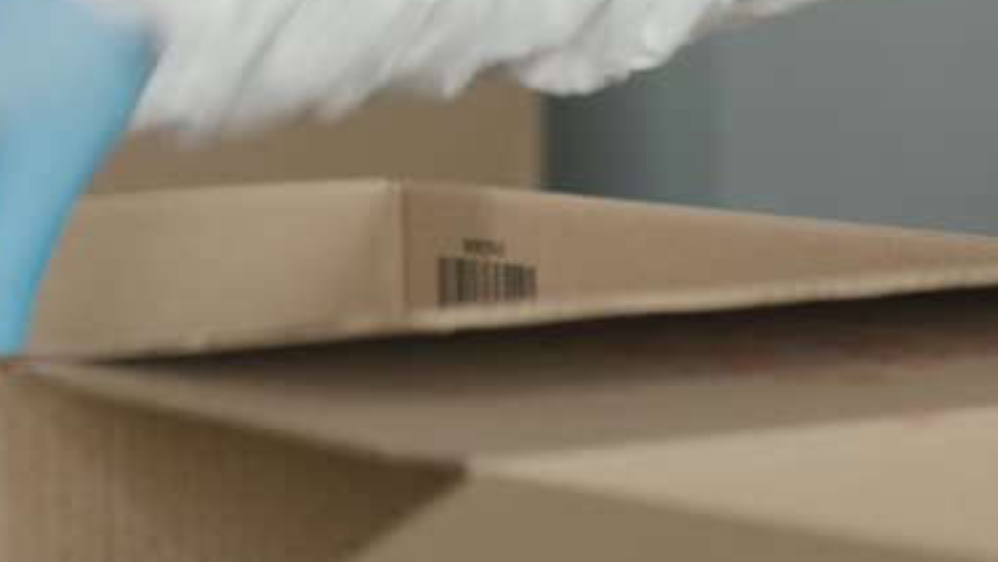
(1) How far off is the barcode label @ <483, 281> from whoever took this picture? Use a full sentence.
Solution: The camera is separated from the barcode label @ <483, 281> by 2.25 m.
